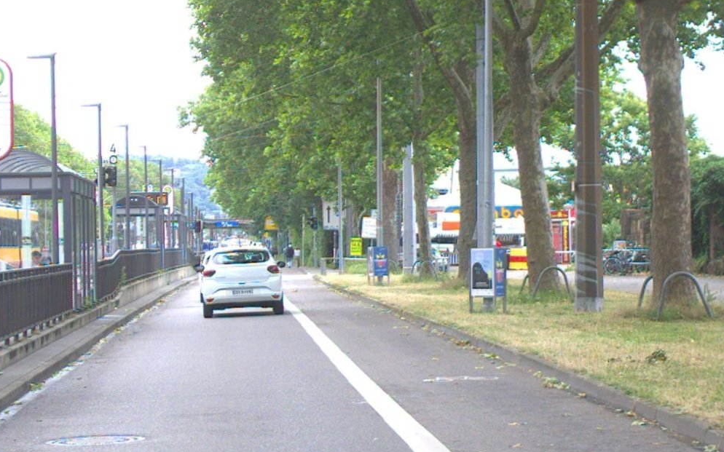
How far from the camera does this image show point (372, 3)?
5722 centimetres

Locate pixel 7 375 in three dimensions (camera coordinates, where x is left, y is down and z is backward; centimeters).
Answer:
(382, 160, -2675)

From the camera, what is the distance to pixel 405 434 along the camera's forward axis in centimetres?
1882

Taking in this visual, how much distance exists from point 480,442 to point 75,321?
20581mm

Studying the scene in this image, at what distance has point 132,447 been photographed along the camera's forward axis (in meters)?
18.8

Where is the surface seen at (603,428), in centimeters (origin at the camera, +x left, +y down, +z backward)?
(-181, 152, -1888)

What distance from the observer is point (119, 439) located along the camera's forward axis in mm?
19857

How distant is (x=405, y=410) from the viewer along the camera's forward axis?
21616mm

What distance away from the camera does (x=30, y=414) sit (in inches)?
892

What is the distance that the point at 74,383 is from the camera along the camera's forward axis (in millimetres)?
27135

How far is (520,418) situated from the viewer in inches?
798

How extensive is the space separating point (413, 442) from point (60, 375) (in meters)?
10.9

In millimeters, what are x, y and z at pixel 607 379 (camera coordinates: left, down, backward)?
(-2271, 1414, -23183)

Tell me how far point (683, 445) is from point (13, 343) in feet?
45.5

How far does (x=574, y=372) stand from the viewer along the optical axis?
25358 millimetres
